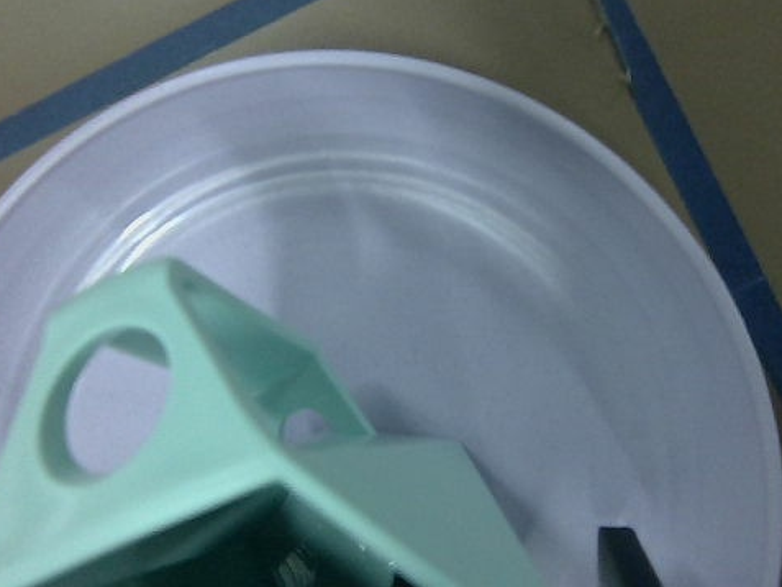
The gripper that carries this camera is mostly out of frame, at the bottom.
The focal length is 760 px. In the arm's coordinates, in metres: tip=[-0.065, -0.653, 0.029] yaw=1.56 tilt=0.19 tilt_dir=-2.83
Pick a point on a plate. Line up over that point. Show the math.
Plate: pixel (504, 294)
Spot straight below the gripper: (517, 574)
Offset right in the picture ≈ -0.002 m
Offset up in the picture ≈ 0.061 m
Picture right, in the arm's axes = (cos(yaw), sin(yaw)) = (cos(1.56), sin(1.56)) = (0.011, 1.000)
Picture up, in the arm's axes = (-sin(yaw), cos(yaw)) = (-1.000, 0.011)
Move = offset right × picture right + offset up × picture up = -0.002 × (0.011, 1.000) + 0.061 × (-1.000, 0.011) = (-0.061, -0.001) m
Target = tip + move = (-0.065, -0.653) + (-0.061, -0.001) = (-0.126, -0.654) m
Length of the move = √((-0.061)² + (-0.001)²) = 0.061 m
Already lined up (within 0.02 m)? 0.061 ≥ 0.02, so no
